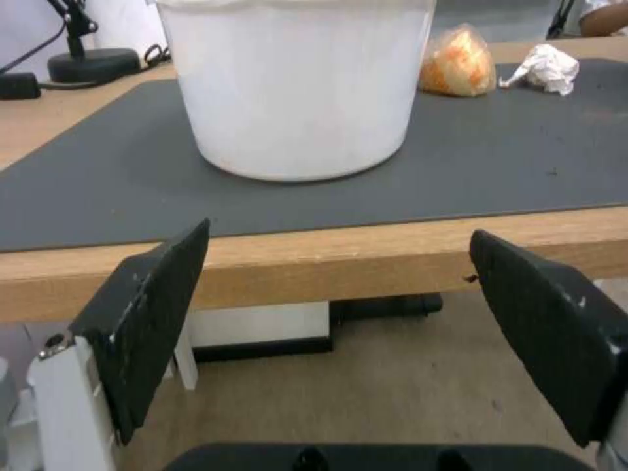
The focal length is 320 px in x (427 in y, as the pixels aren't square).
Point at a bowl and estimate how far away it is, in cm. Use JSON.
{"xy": [294, 86], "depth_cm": 19.7}
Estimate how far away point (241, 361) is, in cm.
112.5
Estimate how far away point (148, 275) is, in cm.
8.7
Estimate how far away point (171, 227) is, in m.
0.200
